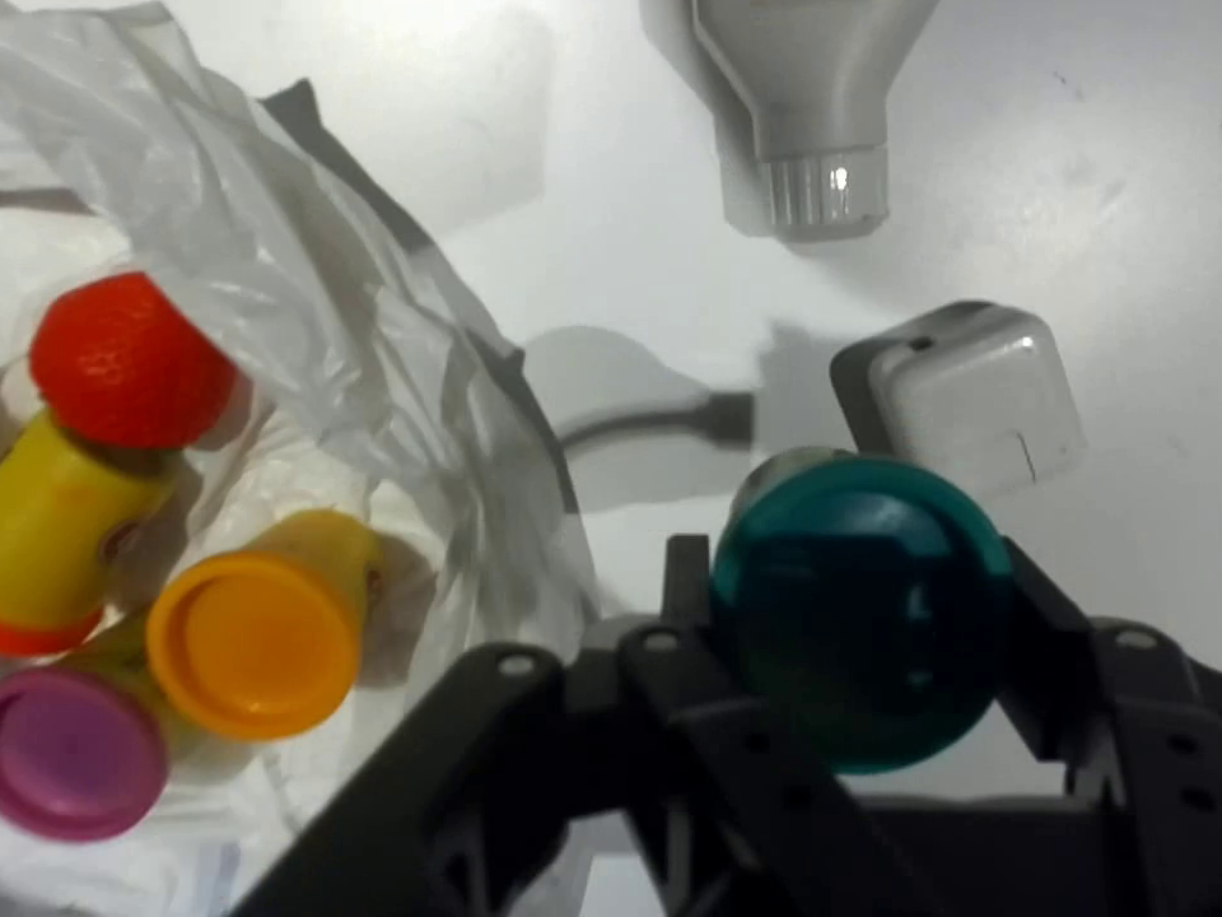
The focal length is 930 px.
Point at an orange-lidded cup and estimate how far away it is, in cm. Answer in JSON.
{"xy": [257, 615], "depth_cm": 23.0}
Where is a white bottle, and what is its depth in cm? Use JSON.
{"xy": [806, 52], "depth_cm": 20.4}
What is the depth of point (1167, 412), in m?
0.268
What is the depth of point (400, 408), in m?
0.218
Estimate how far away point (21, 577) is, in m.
0.236
